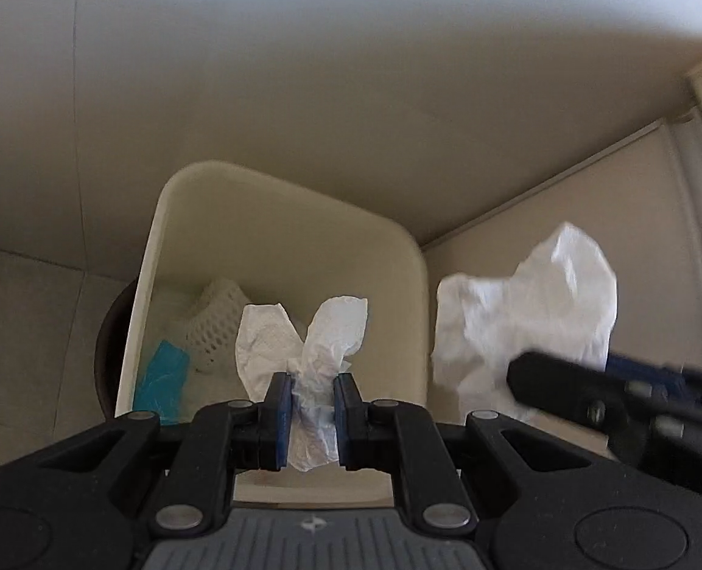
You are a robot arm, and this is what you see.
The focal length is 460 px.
Let me know the depth of the spot at pixel x=75, y=545. Measure in mm. Leave out the unit.
=> 46
Distance between the white wall at x=316, y=48 and the spot at pixel x=79, y=66 please
Measure in mm. Leave out the unit.
=> 148
What's the depth to the spot at pixel x=693, y=350? Measure in mm. Leave out the unit.
=> 196
Give a pixel on a teal scrap, and its distance along the optical axis in mm.
=> x=161, y=371, 362 mm
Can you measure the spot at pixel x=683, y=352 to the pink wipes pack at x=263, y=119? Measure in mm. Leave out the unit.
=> Pink wipes pack not found.
